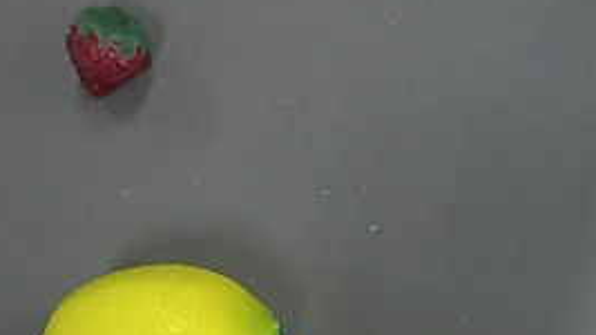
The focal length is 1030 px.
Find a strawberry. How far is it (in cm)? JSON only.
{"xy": [110, 54], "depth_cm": 40.7}
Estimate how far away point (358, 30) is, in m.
0.417
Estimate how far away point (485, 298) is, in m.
0.397
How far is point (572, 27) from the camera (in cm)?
40.1
